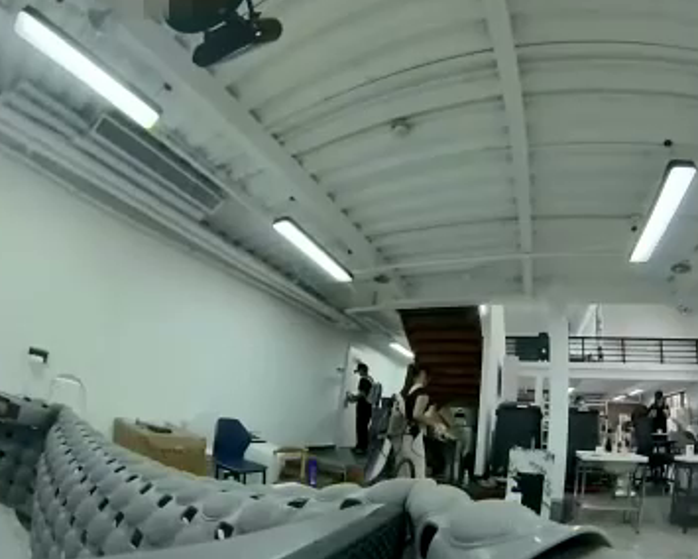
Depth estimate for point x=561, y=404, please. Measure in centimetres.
around 243.4 centimetres
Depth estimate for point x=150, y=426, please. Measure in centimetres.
around 225.8 centimetres
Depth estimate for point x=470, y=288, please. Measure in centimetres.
around 361.2 centimetres
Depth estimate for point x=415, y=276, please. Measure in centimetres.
around 387.6 centimetres
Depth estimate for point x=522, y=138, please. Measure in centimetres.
around 159.2 centimetres
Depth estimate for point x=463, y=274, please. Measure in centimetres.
around 356.8 centimetres
